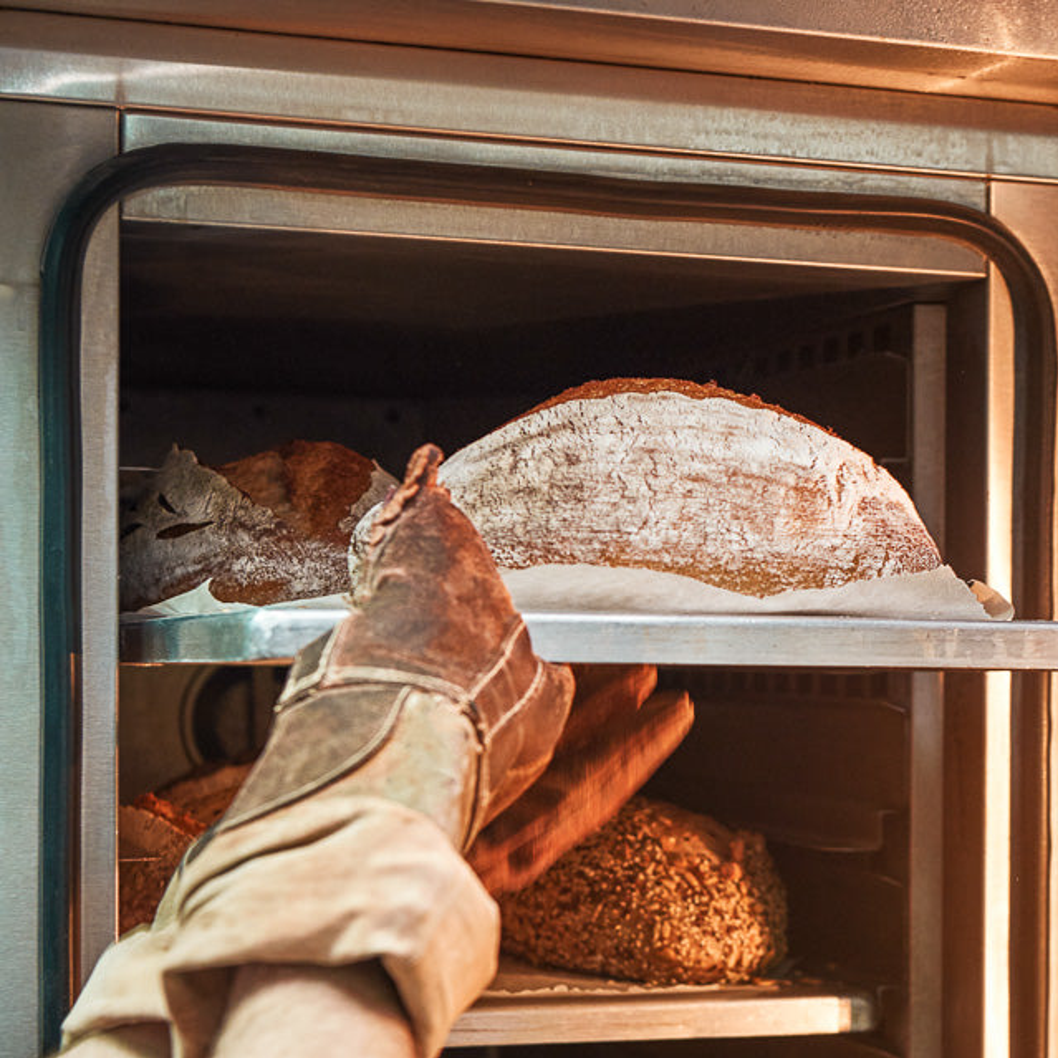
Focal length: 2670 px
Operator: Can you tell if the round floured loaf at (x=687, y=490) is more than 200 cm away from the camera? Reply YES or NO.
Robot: NO
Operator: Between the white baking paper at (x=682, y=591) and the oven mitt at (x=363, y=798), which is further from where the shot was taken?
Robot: The white baking paper lies farther out.
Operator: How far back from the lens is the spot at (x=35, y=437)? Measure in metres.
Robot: Depth: 1.476 m.
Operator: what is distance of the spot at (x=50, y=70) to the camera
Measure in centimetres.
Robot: Its depth is about 145.6 cm.
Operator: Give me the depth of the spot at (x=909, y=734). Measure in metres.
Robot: That's 1.687 m.
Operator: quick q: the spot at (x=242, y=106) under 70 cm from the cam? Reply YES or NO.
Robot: NO
